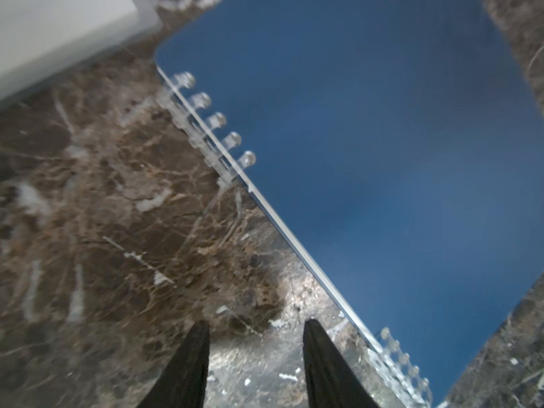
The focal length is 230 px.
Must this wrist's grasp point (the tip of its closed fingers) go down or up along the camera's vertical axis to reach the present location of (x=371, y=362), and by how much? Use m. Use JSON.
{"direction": "down", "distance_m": 0.031}

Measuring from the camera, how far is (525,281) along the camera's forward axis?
14.6 cm

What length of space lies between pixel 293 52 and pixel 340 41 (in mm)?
25

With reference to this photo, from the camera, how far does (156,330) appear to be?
0.10m

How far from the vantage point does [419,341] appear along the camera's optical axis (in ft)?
0.42

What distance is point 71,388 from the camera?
0.09m

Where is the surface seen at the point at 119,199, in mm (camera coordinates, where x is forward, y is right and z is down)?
(93, -65, -2)

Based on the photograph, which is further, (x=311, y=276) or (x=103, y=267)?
(x=311, y=276)

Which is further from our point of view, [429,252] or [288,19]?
[429,252]

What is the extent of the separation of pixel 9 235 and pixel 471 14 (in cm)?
24.2

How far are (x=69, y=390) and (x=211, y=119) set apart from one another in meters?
0.12

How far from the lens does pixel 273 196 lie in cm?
10.2

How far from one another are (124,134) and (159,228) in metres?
0.04

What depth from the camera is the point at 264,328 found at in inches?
4.39

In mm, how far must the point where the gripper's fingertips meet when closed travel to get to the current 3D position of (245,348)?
22

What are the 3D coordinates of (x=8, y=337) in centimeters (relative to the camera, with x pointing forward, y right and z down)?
(8.4, -10.6, 5.0)

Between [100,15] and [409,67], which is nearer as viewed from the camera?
[100,15]

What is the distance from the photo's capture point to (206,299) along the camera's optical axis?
10.4 cm

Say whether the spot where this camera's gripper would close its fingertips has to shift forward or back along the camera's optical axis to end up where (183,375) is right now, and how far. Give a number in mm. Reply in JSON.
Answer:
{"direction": "back", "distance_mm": 30}

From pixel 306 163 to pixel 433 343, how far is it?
11.6 centimetres

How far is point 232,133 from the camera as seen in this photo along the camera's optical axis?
0.10 metres

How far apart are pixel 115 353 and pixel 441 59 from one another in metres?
0.21

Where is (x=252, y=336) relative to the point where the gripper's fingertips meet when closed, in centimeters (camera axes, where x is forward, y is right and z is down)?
(1.5, -0.3, 1.0)

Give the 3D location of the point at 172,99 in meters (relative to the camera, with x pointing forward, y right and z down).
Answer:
(0.097, -0.044, -0.043)

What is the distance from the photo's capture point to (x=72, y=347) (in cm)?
9.0
